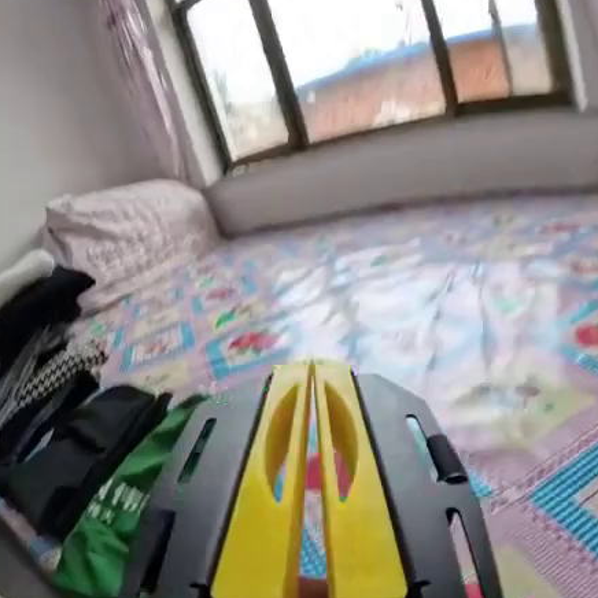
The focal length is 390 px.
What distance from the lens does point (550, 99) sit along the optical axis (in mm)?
1566

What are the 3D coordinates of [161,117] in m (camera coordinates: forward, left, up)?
(2.224, 0.843, 1.141)

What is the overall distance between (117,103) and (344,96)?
1.51 meters

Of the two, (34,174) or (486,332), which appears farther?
(34,174)

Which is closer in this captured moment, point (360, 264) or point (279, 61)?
point (360, 264)

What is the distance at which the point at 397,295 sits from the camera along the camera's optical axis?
896 mm

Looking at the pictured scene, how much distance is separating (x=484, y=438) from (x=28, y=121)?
271.4cm

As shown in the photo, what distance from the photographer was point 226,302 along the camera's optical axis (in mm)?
1216

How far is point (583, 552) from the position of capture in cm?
23.8

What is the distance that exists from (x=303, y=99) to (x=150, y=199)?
3.437 feet

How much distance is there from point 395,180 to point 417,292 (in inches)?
48.36

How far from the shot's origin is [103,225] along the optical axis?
180.4 centimetres

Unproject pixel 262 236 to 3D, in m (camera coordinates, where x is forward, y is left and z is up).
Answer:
(2.156, 0.203, 0.349)

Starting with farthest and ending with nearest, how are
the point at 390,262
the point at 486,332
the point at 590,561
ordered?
1. the point at 390,262
2. the point at 486,332
3. the point at 590,561

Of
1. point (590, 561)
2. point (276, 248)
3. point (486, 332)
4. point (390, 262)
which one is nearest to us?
point (590, 561)

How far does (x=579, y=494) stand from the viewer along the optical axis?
296 mm

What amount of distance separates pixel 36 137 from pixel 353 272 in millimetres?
2134

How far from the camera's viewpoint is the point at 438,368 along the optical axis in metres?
0.58

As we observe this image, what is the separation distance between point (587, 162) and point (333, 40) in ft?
4.77

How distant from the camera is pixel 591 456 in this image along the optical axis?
0.33m

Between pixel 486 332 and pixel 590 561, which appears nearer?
pixel 590 561

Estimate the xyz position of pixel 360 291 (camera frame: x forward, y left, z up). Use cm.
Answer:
(99.2, -15.6, 2.2)

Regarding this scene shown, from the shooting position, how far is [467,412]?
46.9cm
